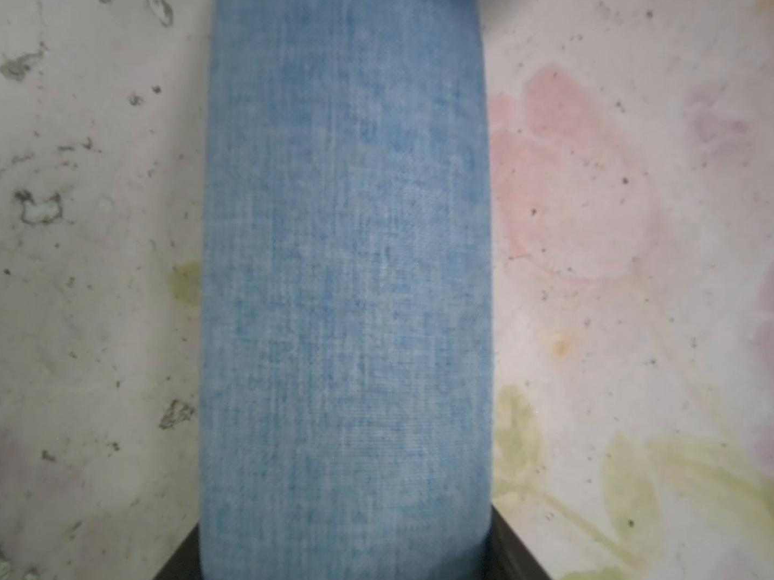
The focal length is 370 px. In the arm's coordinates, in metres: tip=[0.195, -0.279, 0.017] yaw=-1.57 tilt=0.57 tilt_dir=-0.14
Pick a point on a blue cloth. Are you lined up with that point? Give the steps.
Blue cloth: pixel (344, 409)
Going straight down, the gripper lands at: (347, 521)
Error right in the picture: about -0.003 m
Error up in the picture: about 0.031 m
Picture right, in the arm's axes = (cos(yaw), sin(yaw)) = (cos(-1.57), sin(-1.57)) = (0.001, -1.000)
Picture up, in the arm's axes = (-sin(yaw), cos(yaw)) = (1.000, 0.001)
Move = error right * picture right + error up * picture up = -0.003 * (0.001, -1.000) + 0.031 * (1.000, 0.001) = (0.031, 0.003) m
New position = tip + move = (0.195, -0.279) + (0.031, 0.003) = (0.226, -0.276) m
Length of the move = sqrt(0.031^2 + 0.003^2) = 0.031 m
Lined up (within 0.02 m)? 0.031 >= 0.02, so no
